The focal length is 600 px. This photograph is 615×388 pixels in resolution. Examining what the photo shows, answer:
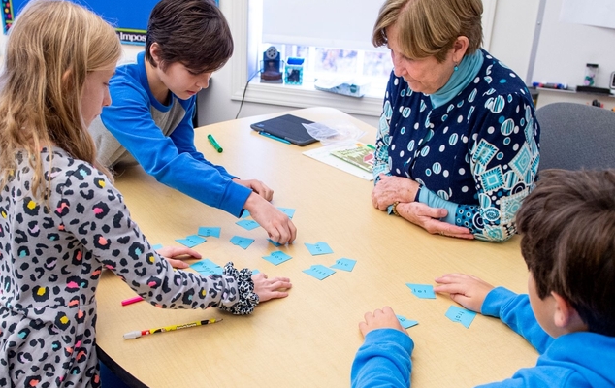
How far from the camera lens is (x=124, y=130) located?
5.21 ft

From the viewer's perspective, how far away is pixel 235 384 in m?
0.99

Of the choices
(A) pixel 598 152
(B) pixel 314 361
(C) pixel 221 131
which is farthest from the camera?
(C) pixel 221 131

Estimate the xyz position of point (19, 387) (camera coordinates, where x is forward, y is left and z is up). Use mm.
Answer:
(1056, 517, -348)

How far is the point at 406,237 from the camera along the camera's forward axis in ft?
5.04

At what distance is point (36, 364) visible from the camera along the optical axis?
41.2 inches

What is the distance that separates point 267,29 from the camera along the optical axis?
3388 mm

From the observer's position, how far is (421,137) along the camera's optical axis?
1662 mm

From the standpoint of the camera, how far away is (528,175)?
4.90ft

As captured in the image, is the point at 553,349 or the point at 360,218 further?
the point at 360,218

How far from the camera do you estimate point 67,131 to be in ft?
3.37

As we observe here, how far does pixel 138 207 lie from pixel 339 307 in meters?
0.69

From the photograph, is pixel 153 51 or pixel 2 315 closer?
pixel 2 315

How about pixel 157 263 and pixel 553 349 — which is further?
pixel 157 263

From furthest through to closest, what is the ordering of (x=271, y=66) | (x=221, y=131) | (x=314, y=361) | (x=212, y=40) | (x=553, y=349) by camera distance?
(x=271, y=66) → (x=221, y=131) → (x=212, y=40) → (x=314, y=361) → (x=553, y=349)

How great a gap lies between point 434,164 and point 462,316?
528 mm

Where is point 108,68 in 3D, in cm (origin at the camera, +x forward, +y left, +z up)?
(108, 36, 23)

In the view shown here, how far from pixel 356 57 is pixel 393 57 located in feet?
6.24

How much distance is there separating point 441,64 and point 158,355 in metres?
0.95

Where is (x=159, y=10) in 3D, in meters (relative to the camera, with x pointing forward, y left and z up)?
(1.58, 0.39, 0.48)

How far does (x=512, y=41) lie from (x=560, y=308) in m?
2.44

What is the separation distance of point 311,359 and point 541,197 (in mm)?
479

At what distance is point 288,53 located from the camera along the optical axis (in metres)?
3.54
